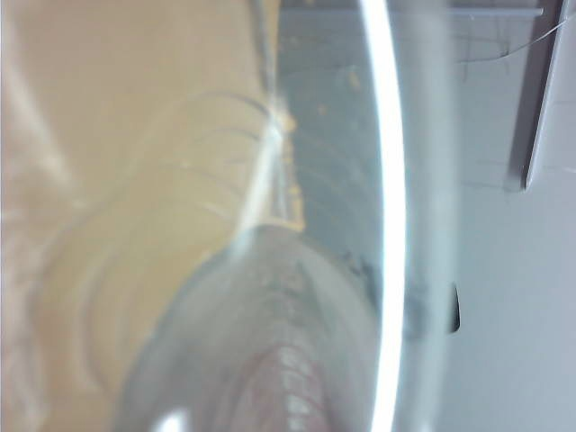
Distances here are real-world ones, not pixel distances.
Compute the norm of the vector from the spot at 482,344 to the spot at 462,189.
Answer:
0.49 m
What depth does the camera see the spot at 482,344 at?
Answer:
1.30 m
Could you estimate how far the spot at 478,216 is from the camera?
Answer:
1.27 m
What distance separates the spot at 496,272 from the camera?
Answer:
1.27 m
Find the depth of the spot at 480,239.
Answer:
1.27 m
